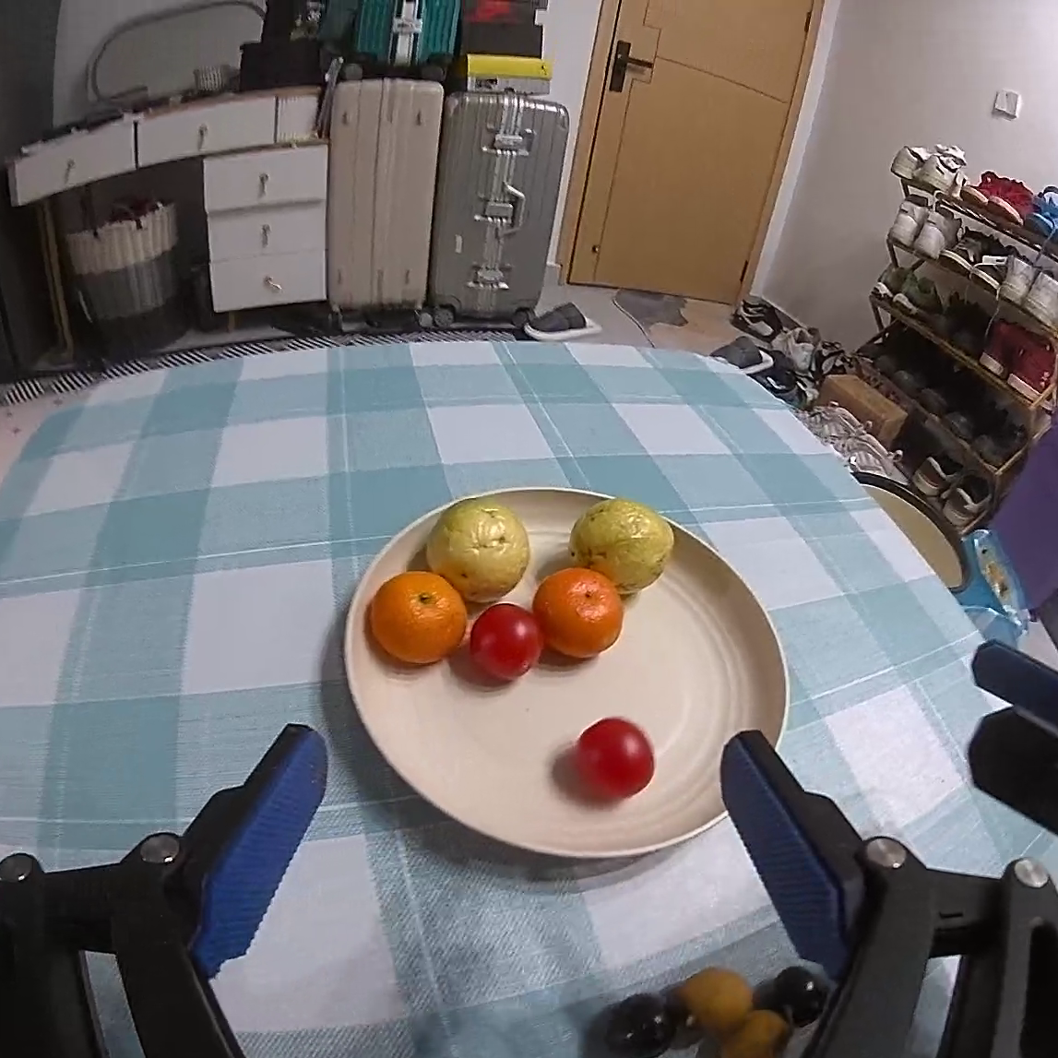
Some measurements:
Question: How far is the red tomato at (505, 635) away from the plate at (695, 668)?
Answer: Around 9.9 centimeters

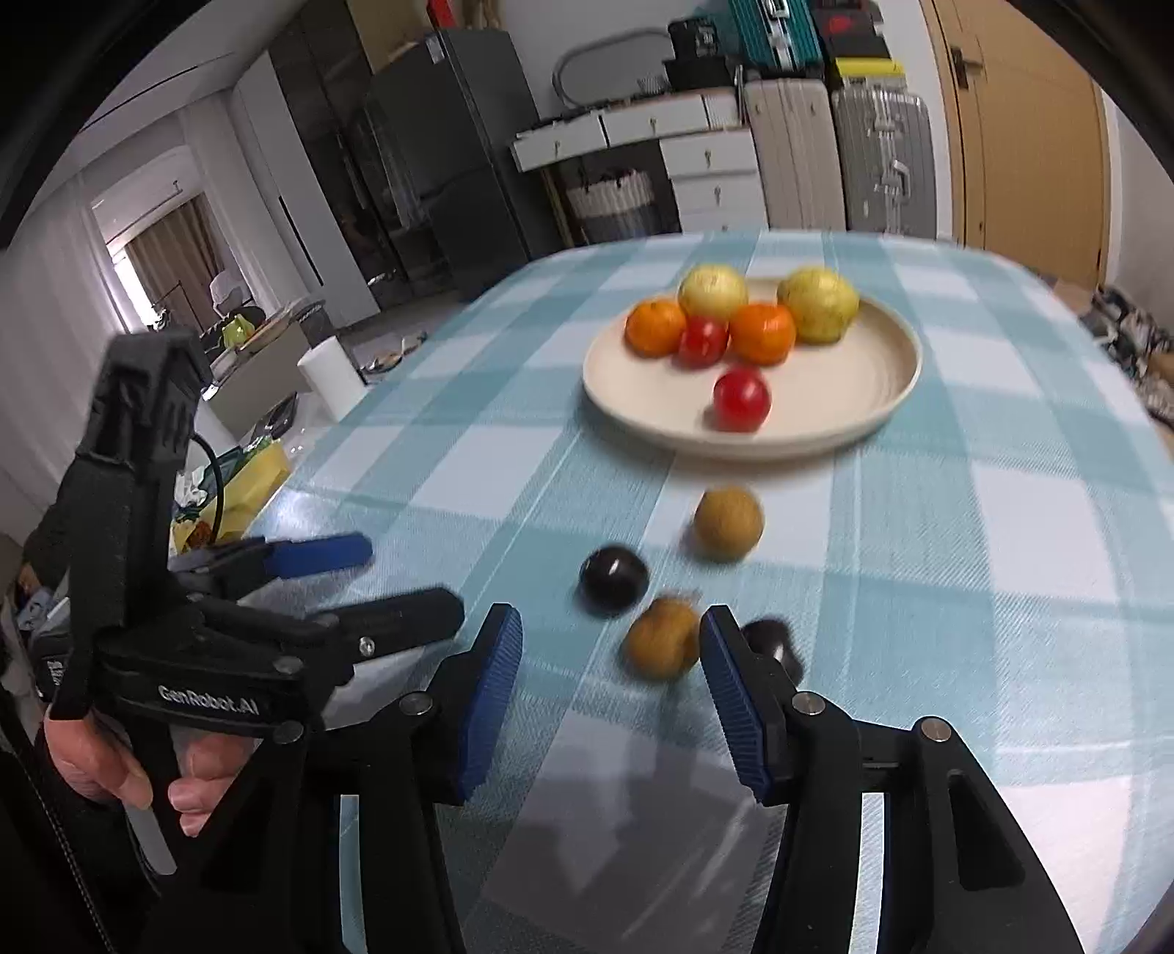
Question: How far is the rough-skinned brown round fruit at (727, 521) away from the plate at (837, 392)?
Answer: Around 12.1 centimeters

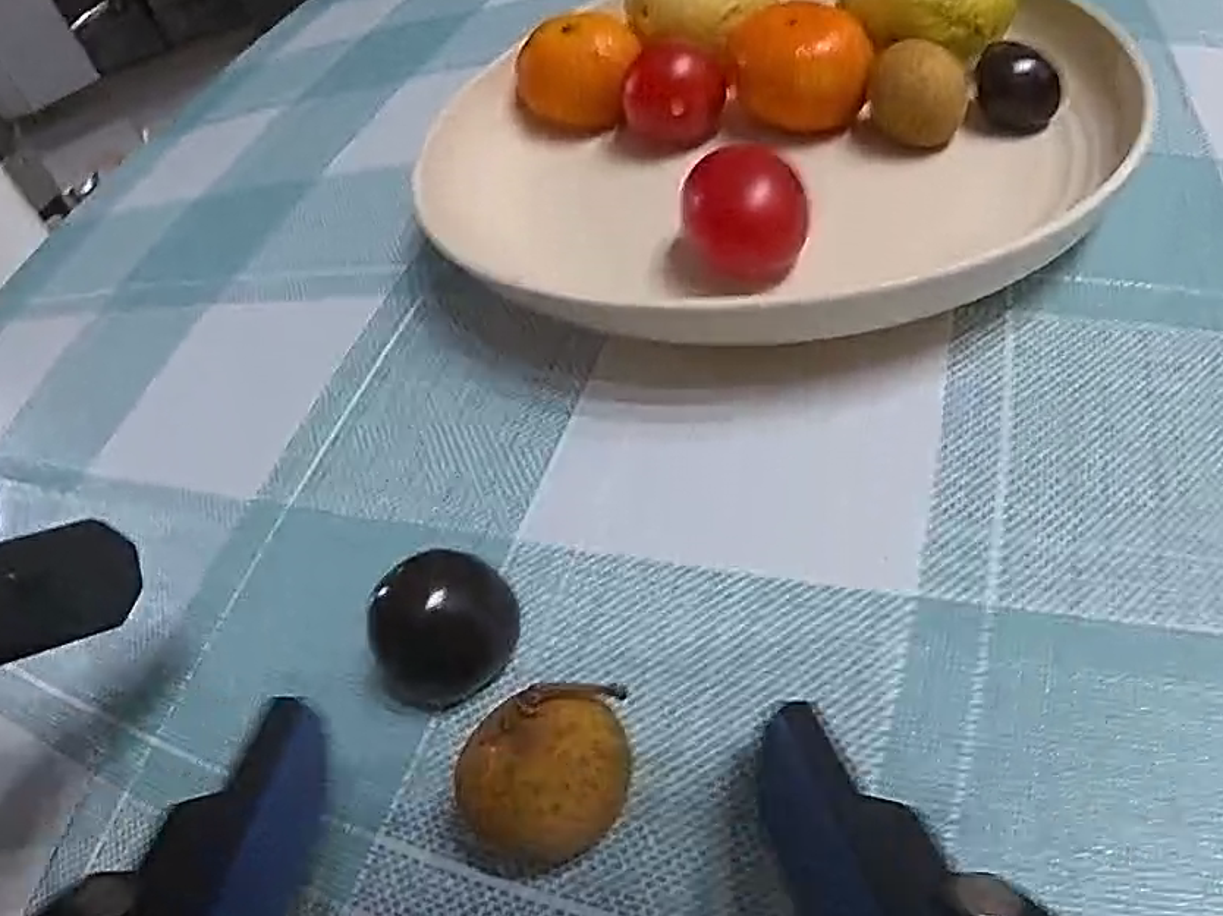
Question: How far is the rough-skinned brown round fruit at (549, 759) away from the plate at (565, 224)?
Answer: Around 15.8 centimeters

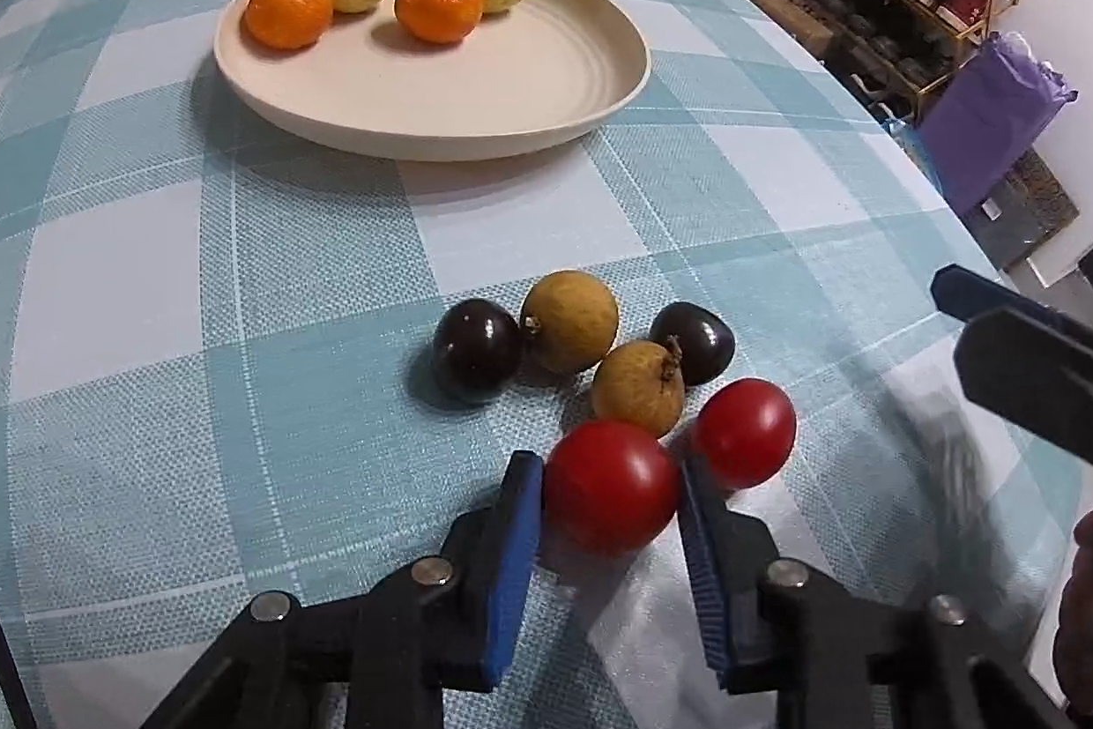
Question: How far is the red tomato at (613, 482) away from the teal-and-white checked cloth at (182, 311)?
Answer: Around 13.1 centimeters

